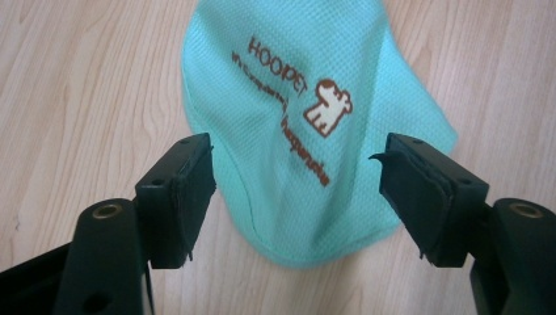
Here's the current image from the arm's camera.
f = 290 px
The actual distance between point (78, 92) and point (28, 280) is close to 7.1 inches.
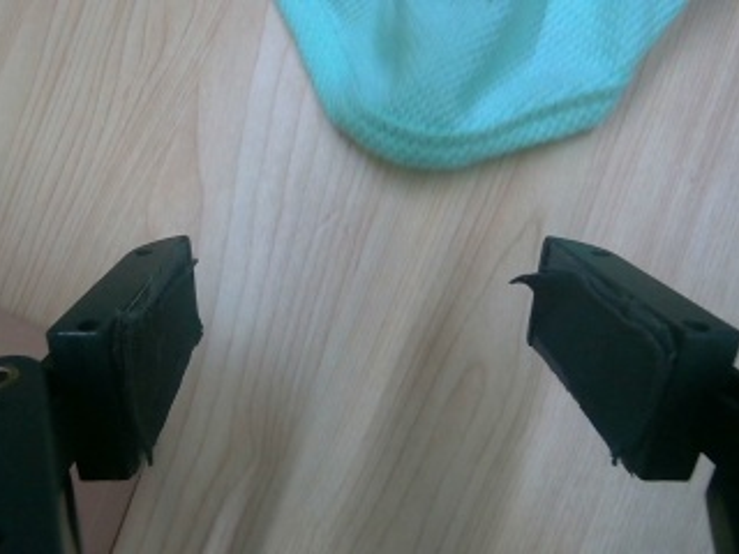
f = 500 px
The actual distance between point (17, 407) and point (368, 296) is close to 4.6 inches.
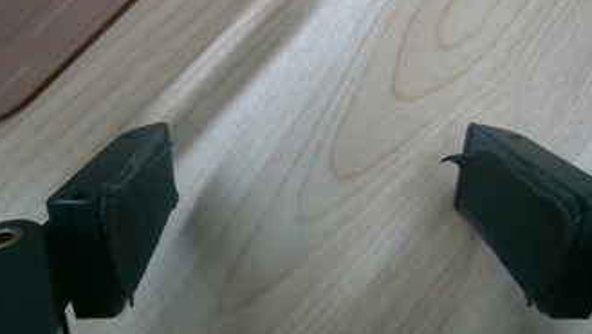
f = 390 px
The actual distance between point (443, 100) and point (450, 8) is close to 1.3 inches.
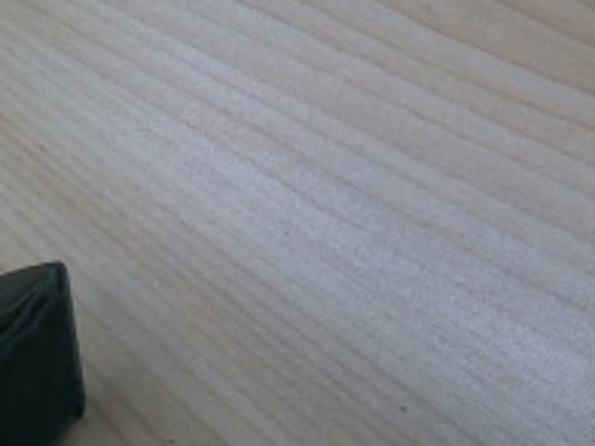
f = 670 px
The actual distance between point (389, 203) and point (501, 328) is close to 1.3 inches.
